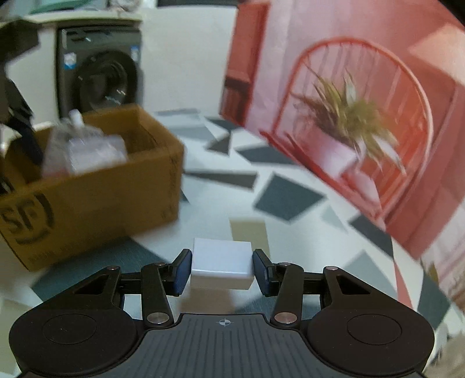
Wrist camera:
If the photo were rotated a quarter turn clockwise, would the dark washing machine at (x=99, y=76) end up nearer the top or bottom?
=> Top.
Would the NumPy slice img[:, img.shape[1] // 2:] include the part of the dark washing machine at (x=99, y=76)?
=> No.
